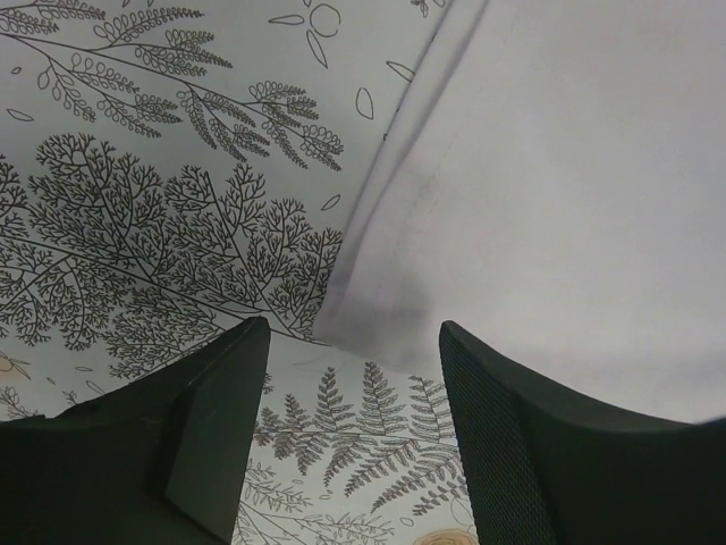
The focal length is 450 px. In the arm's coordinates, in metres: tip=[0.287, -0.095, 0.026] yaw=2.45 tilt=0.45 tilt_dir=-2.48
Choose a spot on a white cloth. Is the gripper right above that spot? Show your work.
White cloth: at (548, 216)
Where the gripper would land: (346, 310)
Error right in the image ≈ 0.069 m
Error up in the image ≈ 0.035 m
Image right, in the arm's axes = (cos(yaw), sin(yaw)) = (cos(2.45), sin(2.45)) = (-0.770, 0.638)
Image up, in the arm's axes = (-sin(yaw), cos(yaw)) = (-0.638, -0.770)
Move = error right × image right + error up × image up = 0.069 × (-0.770, 0.638) + 0.035 × (-0.638, -0.770) = (-0.075, 0.017) m
Target = tip + move = (0.287, -0.095) + (-0.075, 0.017) = (0.212, -0.078) m
Length of the move = √((-0.075)² + 0.017²) = 0.077 m
Lined up (within 0.02 m)? 0.077 ≥ 0.02, so no
